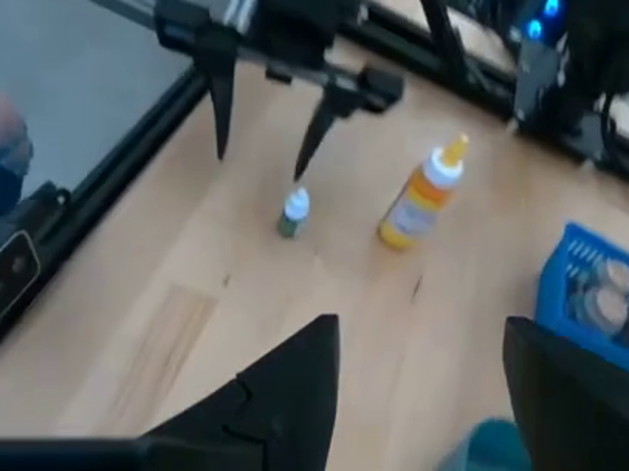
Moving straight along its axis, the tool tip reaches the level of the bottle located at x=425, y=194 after 28 centimeters.
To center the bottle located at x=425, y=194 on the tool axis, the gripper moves 2 centimeters to the right and 4 centimeters down.
